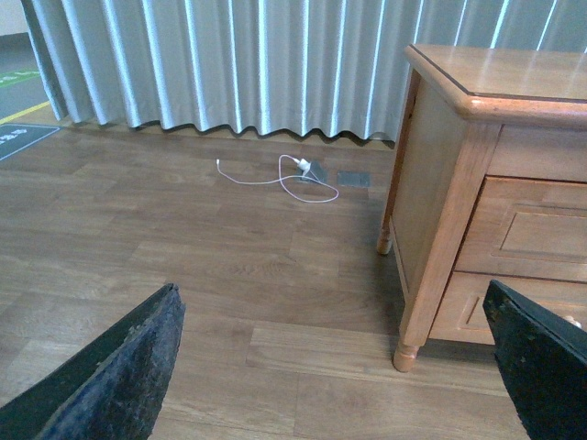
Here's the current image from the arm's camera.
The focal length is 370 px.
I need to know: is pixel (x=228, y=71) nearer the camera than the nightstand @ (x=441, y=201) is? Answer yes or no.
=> no
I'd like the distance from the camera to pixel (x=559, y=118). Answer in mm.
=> Close to 382 mm.
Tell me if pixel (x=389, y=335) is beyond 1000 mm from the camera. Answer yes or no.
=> no
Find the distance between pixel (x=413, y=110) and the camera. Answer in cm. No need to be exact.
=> Estimated at 74 cm.
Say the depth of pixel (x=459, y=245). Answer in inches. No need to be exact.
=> About 20 in from the camera.
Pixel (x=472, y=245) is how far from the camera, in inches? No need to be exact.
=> Roughly 20 in.
